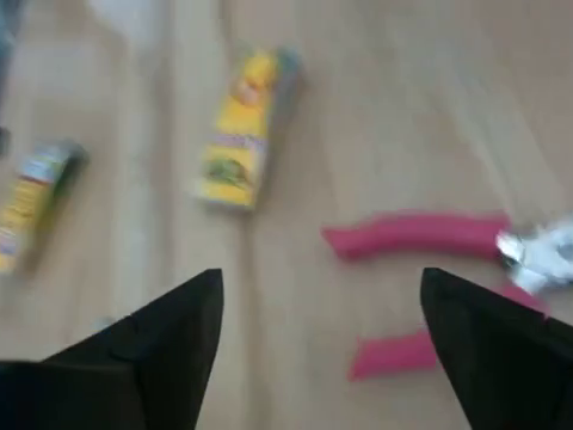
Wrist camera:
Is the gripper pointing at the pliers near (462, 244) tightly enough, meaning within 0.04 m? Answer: no
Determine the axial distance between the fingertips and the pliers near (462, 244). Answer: roughly 0.044 m
